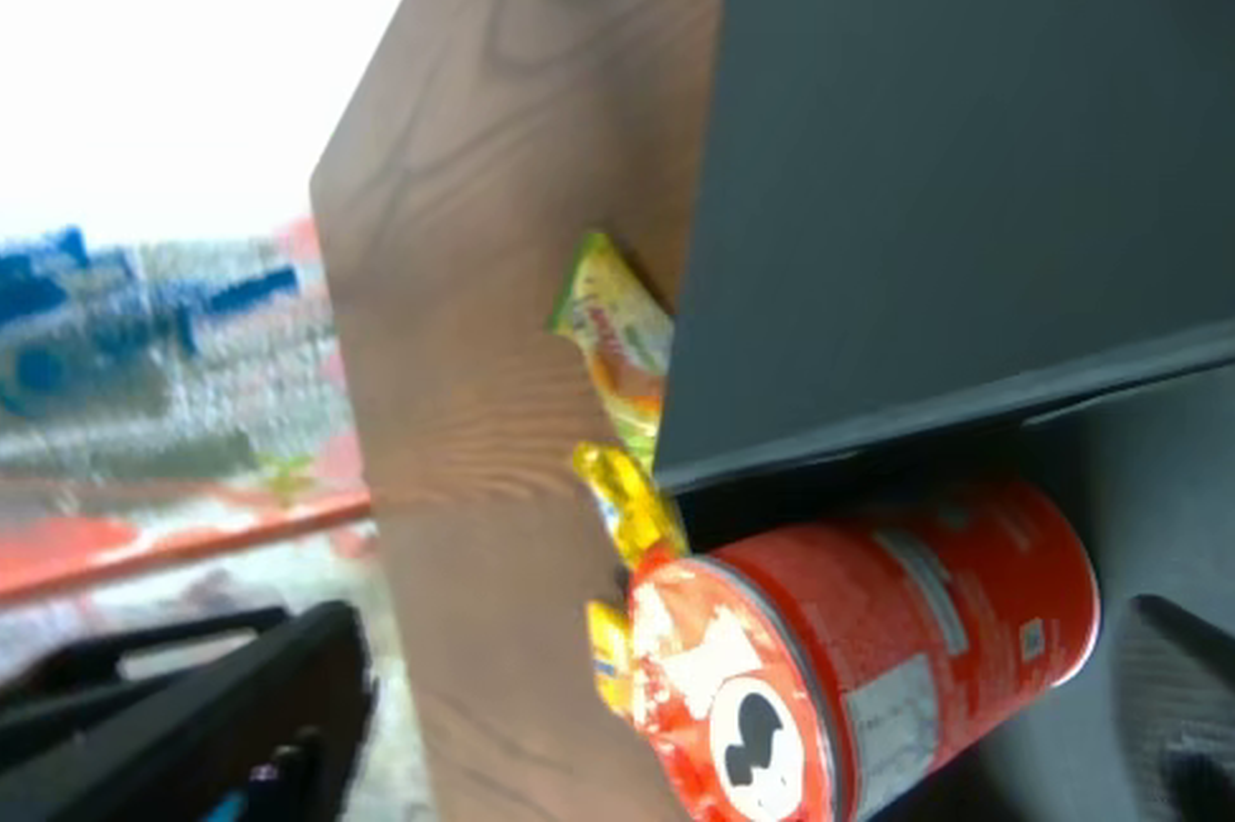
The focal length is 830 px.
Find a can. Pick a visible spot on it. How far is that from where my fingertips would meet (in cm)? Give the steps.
Where the fingertips would meet: at (726, 664), depth ~ 9.5 cm
Can: at (845, 643), depth ~ 16.7 cm
Ahead = object depth - fingertip depth = 16.7 - 9.5 = 7.2 cm
Right of the fingertips ~ 2.4 cm
Down from the fingertips ~ 2.2 cm
Total distance = sqrt(ahead**2 + right**2 + down**2) = sqrt(7.2**2 + 2.4**2 + 2.2**2) = 7.9 cm
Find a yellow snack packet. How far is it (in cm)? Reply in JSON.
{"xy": [642, 521], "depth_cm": 35.1}
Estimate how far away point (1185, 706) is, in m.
0.082
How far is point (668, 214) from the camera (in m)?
0.345
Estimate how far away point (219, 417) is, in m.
1.002
